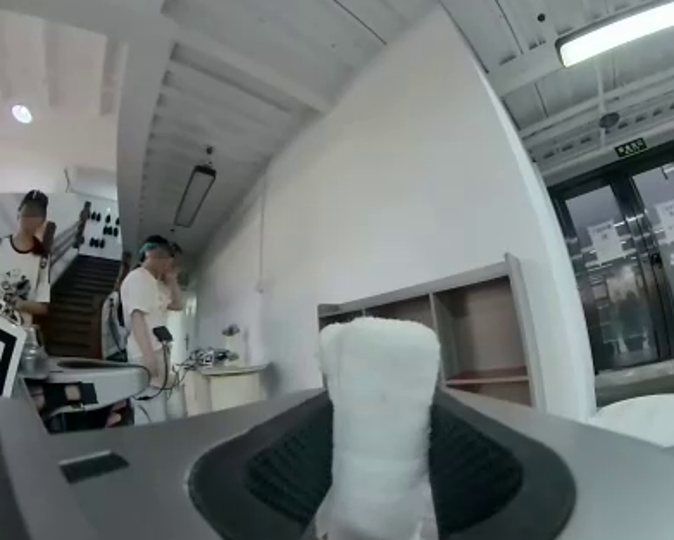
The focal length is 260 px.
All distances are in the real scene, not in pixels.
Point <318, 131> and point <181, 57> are 1.1 m apart.
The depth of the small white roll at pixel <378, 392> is 0.1 m.
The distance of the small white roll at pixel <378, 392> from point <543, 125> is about 2.8 m.
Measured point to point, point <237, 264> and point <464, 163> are 2.4 m apart.
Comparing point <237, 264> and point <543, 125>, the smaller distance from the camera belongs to point <543, 125>.
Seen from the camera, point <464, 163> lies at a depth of 0.9 m.
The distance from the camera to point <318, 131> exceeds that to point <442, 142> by 0.8 m.
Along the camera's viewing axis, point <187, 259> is 4.6 m out.
